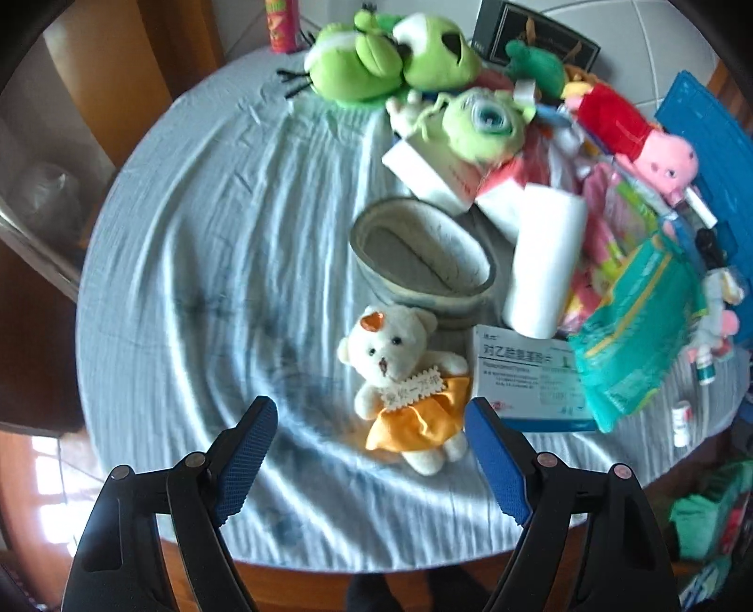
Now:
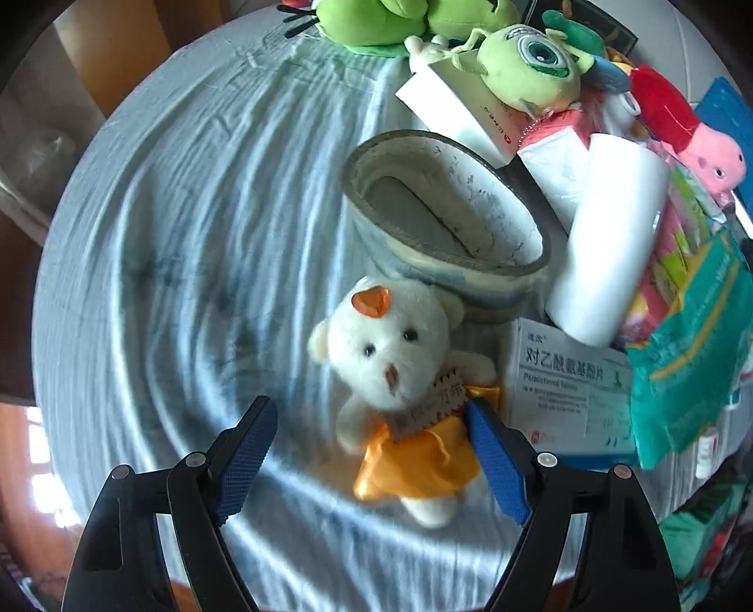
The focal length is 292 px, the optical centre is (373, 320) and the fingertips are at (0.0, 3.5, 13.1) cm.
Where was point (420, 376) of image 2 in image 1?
[402, 365]
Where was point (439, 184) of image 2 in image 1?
[417, 232]
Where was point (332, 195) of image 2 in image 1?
[340, 245]
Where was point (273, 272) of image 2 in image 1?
[303, 304]
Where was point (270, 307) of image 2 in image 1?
[303, 329]
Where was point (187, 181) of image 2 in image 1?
[221, 233]
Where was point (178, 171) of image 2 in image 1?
[211, 223]
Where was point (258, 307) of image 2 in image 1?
[294, 330]
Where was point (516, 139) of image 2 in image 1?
[474, 188]
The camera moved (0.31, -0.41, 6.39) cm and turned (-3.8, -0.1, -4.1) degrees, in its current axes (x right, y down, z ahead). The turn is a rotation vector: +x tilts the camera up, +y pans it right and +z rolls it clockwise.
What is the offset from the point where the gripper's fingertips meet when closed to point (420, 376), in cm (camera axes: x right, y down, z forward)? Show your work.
In image 1: (402, 365)
Lens distortion: small
Corrected for the turn = (402, 365) rotated by (3.8, 0.1, 4.1) degrees = (400, 347)
Disparity in y = 347 - 376 = -29 px
Pixels from centre = 347 - 320 = 27 px
Depth = (focal length × move down - pixels from centre × move ahead) / disparity = (292 × (-0.41) - 27 × 6.39) / (-29) = (-119.72 - 172.53) / (-29) = -292.25 / (-29) = 10.1 cm
Right of the camera = (x - centre x) × depth / focal length = (420 - 373) × 10.1 / 292 = 1.6 cm
Down from the camera = (y - centre y) × depth / focal length = (376 - 320) × 10.1 / 292 = 1.9 cm
From the fingertips = (right, down, depth) - fingertips = (1.6, 1.9, 10.1) - (0.0, 3.5, 13.1) = (1.6, -1.6, -3.0) cm
Would closing now pinch that exact spot? no
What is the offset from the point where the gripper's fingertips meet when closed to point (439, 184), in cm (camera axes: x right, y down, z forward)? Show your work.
In image 1: (417, 232)
Lens distortion: too large to triangulate
Estimated depth ≈ 14.4 cm
Right of the camera ≈ 3.6 cm
Down from the camera ≈ -7.4 cm
From the fingertips = (right, down, depth) - fingertips = (3.6, -7.4, 14.4) - (0.0, 3.5, 13.1) = (3.6, -10.9, 1.3) cm
Would closing now pinch that exact spot? no
